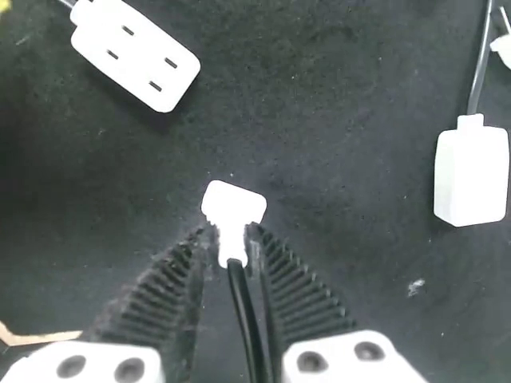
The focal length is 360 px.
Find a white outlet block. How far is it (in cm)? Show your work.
Location: (134, 54)
Endpoints: (108, 77), (150, 21)
Apparent size = √((150 − 108)² + (77 − 21)²) = 70 px
Actual size ≈ 3.1 cm
Distance from the camera = focal length × actual size ÷ apparent size = 360 × 3.1 ÷ 70 = 15.9 cm
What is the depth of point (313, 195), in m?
0.197
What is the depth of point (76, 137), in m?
0.179
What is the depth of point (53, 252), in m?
0.194
